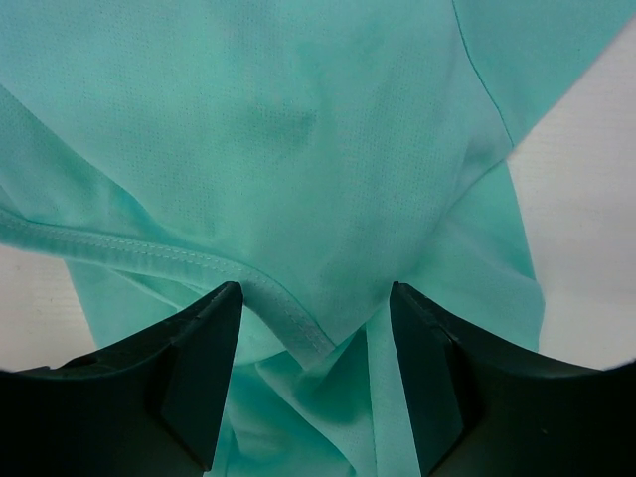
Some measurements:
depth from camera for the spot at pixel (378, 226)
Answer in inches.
Approximately 6.2in.
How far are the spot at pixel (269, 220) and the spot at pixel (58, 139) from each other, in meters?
Around 0.095m, point to point.
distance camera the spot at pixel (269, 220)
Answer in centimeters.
It's 16.1cm away.
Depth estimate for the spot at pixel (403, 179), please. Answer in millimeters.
Estimated at 153mm.
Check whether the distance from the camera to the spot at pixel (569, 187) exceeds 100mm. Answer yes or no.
yes
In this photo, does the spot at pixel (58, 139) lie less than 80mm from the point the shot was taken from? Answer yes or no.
no
